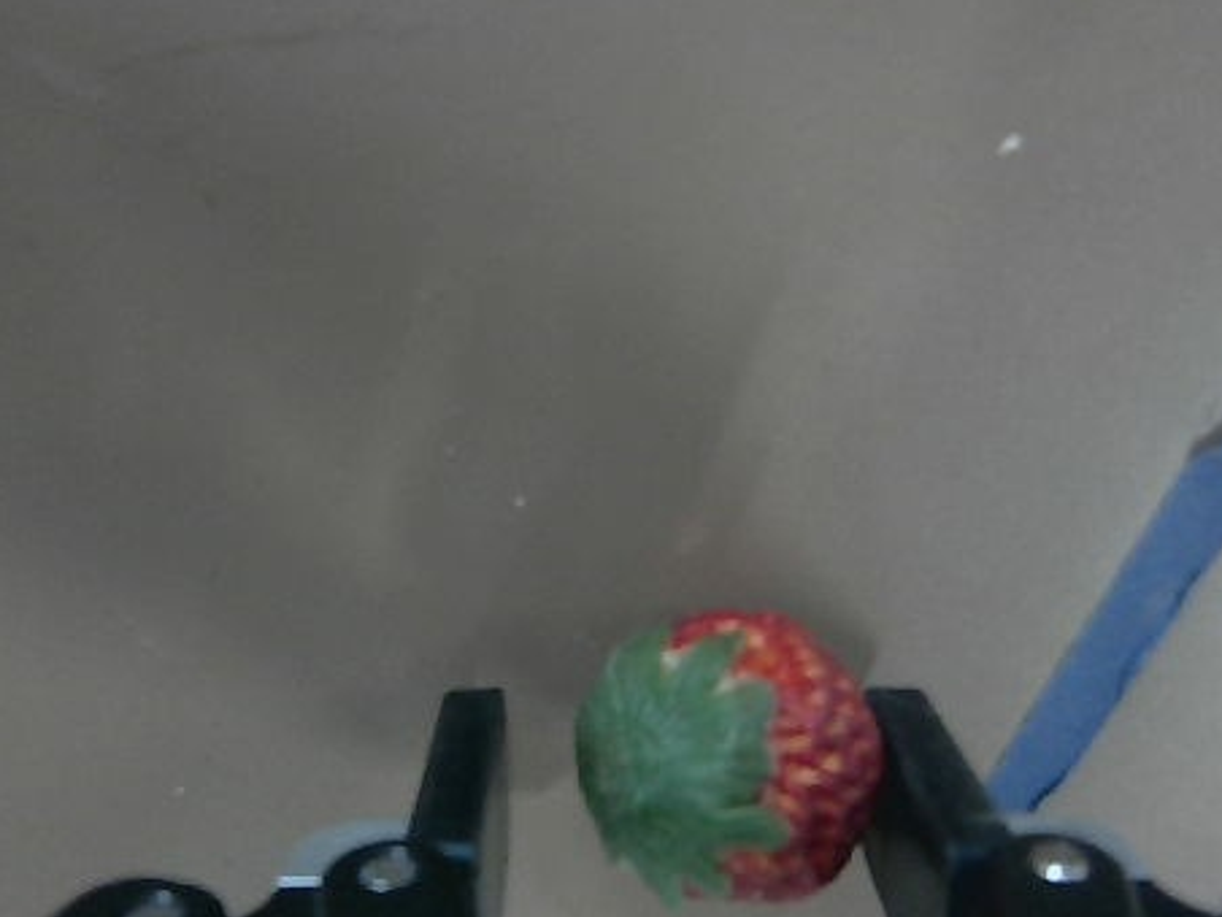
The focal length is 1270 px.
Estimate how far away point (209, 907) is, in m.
0.109
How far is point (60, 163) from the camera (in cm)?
12.3
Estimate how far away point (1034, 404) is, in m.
0.136
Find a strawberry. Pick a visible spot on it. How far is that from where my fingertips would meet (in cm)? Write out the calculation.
Where the fingertips would meet: pixel (686, 764), depth ≈ 15.9 cm
Strawberry: pixel (731, 761), depth ≈ 12.5 cm
Forward = object depth − fingertip depth = 12.5 − 15.9 = -3.4 cm
Right of the fingertips ≈ 0.2 cm
Down from the fingertips ≈ -0.9 cm
Straight-line distance = √(forward² + right² + down²) = √((-3.4)² + 0.2² + (-0.9)²) = 3.5 cm
